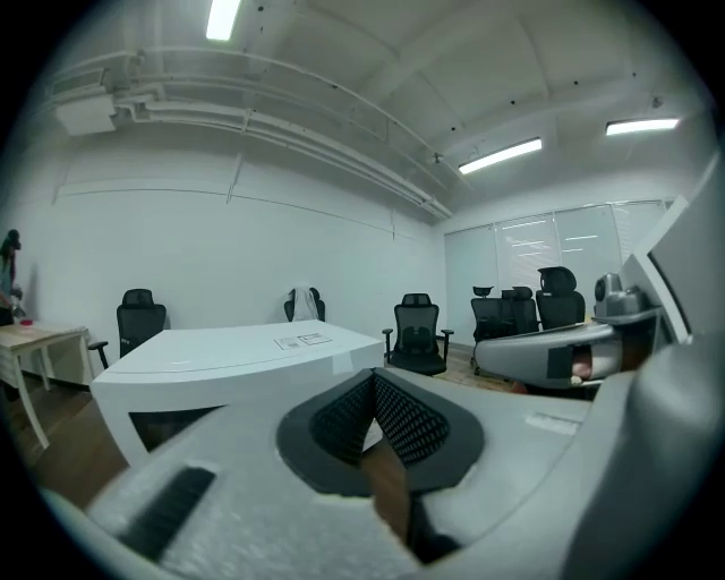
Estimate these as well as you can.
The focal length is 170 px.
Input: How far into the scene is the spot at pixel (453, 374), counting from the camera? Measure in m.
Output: Estimated at 1.891 m.
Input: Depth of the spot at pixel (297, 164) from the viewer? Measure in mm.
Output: Estimated at 1829 mm.
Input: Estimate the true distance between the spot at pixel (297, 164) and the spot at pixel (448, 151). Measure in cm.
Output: That's roughly 227.4 cm.
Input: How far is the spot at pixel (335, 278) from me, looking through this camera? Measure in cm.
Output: About 213.3 cm.
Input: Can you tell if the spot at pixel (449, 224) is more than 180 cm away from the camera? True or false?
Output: true
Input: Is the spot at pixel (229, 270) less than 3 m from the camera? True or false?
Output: true
